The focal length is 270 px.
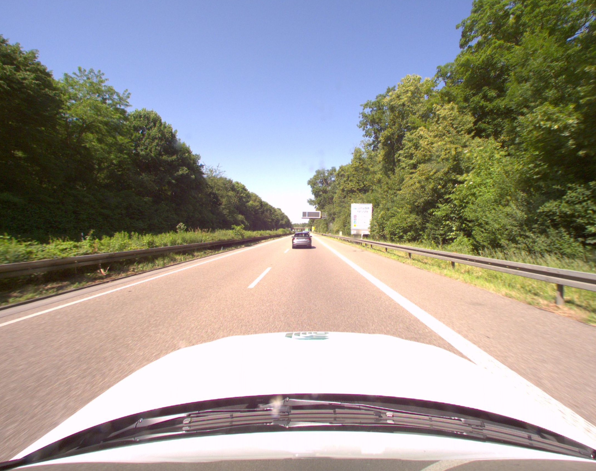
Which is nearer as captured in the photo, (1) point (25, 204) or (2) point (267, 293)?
(2) point (267, 293)

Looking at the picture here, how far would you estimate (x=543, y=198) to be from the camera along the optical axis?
27.4ft

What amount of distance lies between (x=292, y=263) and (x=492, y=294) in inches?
310

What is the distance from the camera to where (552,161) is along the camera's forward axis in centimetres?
919

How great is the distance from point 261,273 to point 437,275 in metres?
5.88

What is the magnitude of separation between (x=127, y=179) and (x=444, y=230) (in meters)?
47.2

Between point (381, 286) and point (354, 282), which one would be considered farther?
point (354, 282)

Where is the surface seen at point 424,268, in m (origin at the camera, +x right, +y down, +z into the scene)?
(4.80, 1.24, 10.08)

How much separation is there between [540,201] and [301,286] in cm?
799

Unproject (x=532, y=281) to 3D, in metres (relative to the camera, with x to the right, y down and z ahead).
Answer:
(6.17, 1.19, 6.96)

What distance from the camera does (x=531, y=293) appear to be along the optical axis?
241 inches

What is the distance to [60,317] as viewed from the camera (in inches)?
195

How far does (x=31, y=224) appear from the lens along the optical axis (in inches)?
954

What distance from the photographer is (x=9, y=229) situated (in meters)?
22.3

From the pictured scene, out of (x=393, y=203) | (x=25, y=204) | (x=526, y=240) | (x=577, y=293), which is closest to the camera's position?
(x=577, y=293)

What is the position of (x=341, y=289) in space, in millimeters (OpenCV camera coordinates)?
(1114, 1374, 6929)

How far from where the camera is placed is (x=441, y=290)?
257 inches

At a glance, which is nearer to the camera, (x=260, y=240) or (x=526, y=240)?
(x=526, y=240)

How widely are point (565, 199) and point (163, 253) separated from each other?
1568 cm

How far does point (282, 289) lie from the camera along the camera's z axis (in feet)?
23.2

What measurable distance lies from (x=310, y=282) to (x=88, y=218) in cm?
3268

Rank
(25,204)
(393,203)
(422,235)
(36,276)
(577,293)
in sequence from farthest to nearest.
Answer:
(25,204), (393,203), (422,235), (36,276), (577,293)

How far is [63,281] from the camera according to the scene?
25.4 ft
